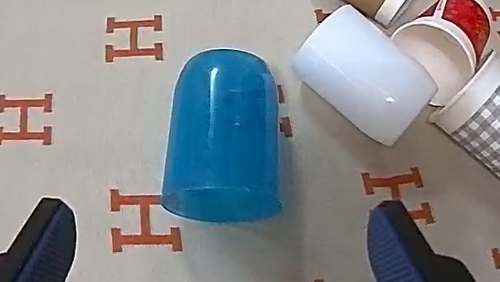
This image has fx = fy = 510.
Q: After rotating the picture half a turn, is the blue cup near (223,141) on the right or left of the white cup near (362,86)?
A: Right.
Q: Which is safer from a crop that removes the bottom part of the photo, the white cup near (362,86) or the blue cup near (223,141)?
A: The white cup.
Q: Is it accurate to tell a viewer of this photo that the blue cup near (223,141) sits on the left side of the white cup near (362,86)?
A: Yes.
